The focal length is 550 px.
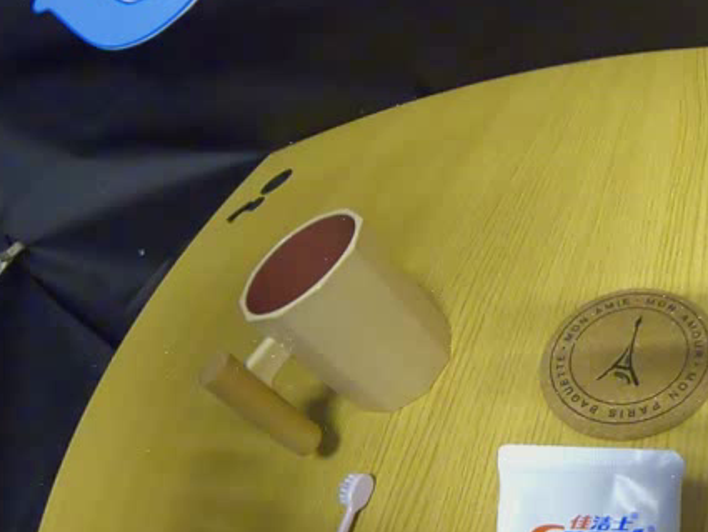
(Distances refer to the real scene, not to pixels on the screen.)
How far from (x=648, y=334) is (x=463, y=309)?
0.416 feet

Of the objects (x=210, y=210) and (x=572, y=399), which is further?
(x=210, y=210)

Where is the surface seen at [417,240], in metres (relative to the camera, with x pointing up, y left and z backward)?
(0.023, -0.050, -0.437)

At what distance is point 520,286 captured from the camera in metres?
0.325

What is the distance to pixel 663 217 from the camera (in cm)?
30.0

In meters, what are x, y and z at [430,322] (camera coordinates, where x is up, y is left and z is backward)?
(-0.037, -0.044, -0.305)

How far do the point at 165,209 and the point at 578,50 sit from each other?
677 millimetres

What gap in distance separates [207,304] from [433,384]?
1.287ft

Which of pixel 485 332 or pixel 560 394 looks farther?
pixel 485 332

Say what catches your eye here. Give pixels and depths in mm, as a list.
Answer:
- mid-table cup (347, 311): 265 mm

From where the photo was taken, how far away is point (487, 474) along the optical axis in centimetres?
23.5

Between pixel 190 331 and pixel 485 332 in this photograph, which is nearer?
pixel 485 332

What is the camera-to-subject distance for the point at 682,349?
219 mm

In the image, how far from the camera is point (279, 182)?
77.2cm

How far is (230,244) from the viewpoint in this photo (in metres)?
0.716

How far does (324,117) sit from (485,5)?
31.4 cm

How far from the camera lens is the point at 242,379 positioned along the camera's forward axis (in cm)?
26.3

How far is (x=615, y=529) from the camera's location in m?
0.103
